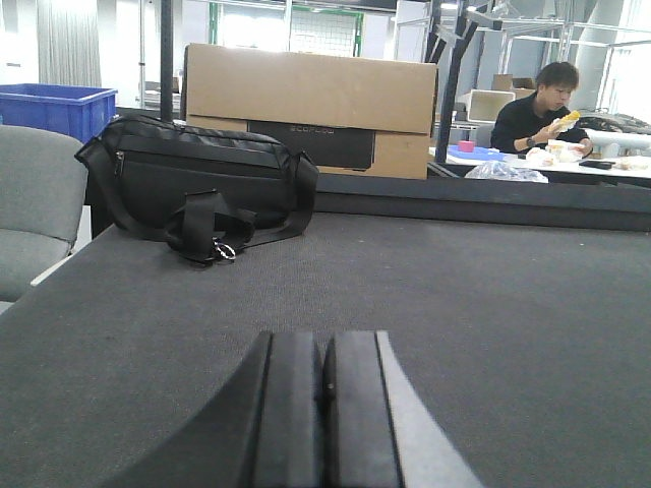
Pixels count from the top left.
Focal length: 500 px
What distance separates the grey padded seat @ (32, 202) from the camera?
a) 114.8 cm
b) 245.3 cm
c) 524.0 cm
a) 114.8 cm
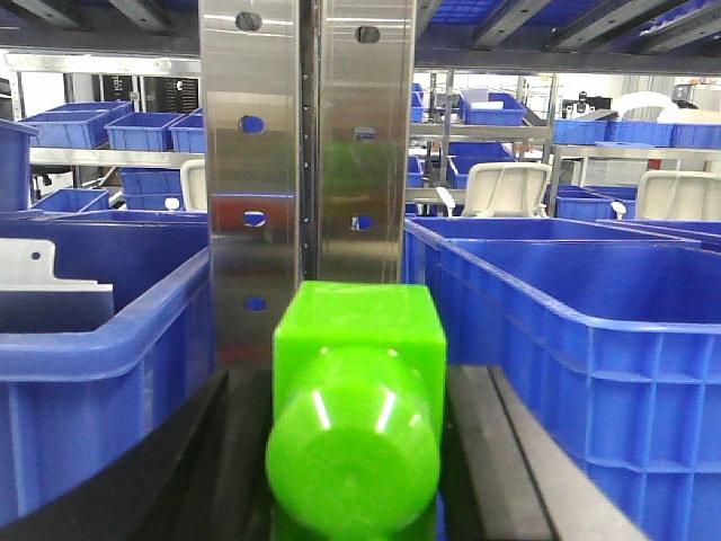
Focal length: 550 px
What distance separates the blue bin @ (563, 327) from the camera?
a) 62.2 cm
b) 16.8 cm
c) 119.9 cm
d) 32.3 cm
d) 32.3 cm
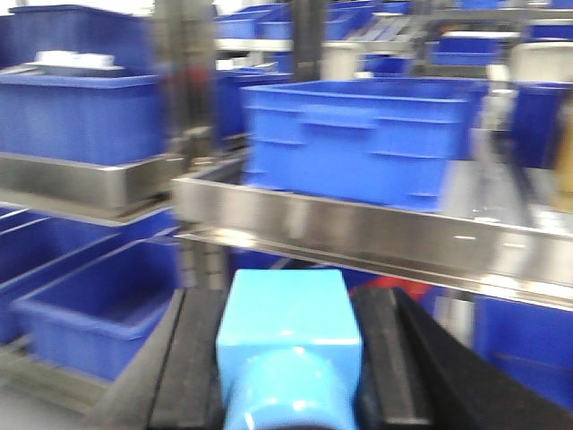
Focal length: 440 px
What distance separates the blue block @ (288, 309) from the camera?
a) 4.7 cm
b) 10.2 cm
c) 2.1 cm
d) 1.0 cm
b) 10.2 cm
